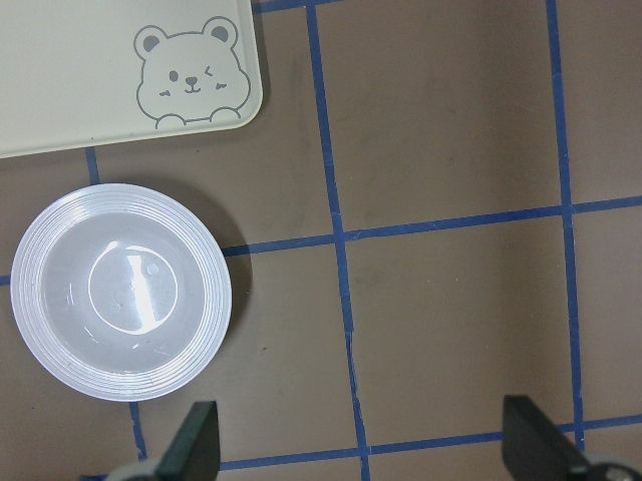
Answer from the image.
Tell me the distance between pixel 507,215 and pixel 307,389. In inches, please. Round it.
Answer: 11
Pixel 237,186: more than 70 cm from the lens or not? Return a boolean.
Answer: false
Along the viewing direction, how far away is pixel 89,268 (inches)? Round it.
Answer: 19
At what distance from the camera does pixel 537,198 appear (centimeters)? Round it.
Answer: 48
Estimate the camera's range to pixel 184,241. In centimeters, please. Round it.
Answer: 46
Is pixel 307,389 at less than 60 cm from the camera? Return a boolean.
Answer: true
